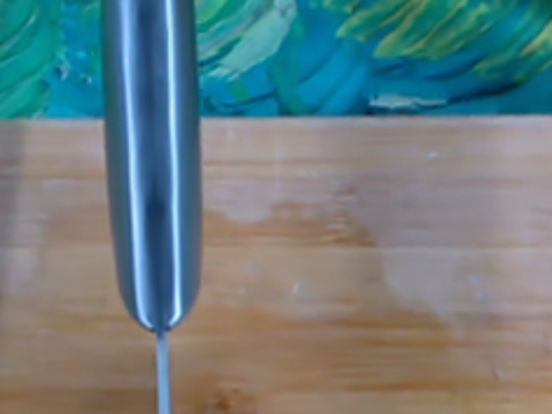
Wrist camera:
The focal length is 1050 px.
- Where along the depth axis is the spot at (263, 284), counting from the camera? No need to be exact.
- approximately 30 cm
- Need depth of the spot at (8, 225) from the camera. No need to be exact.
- approximately 30 cm
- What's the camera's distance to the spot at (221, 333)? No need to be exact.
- approximately 30 cm
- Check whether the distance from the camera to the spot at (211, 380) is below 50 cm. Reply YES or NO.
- YES
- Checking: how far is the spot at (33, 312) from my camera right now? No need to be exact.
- approximately 30 cm
